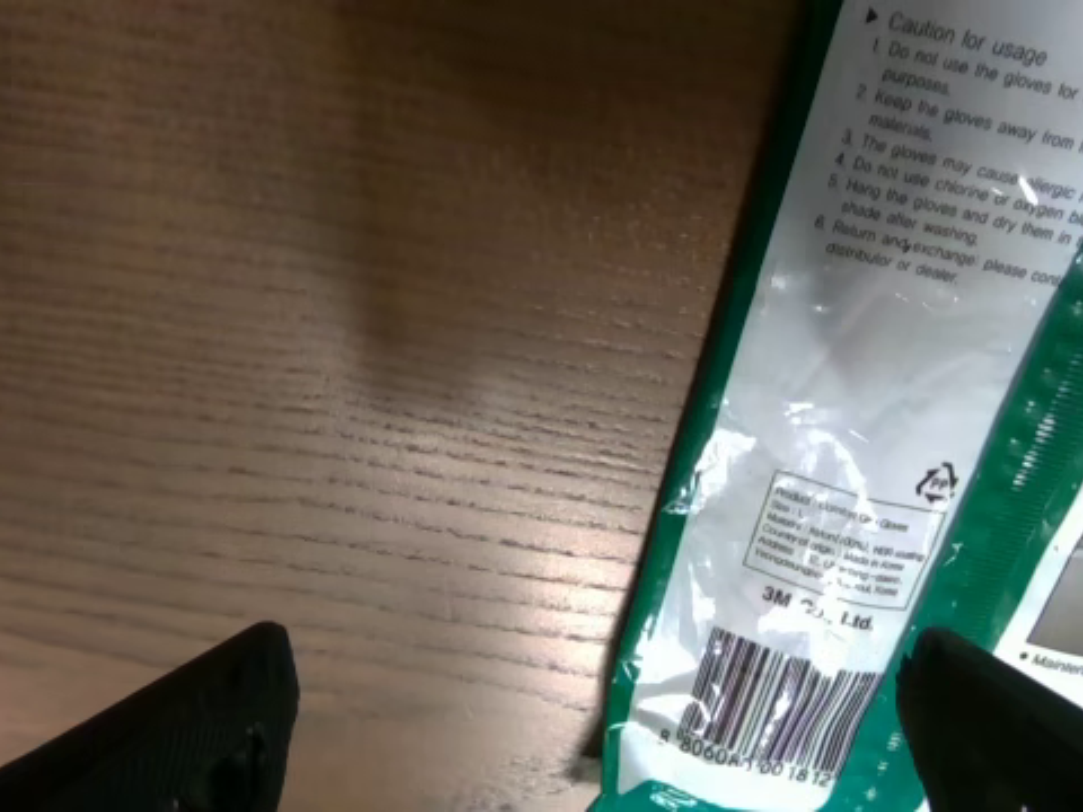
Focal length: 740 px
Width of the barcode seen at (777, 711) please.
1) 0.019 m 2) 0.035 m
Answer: 2
